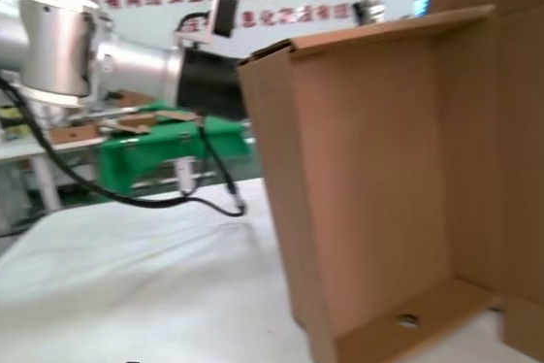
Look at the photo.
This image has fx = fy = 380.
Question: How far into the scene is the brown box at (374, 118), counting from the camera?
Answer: 29.5 cm.

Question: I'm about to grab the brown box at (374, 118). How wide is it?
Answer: 18.2 cm.

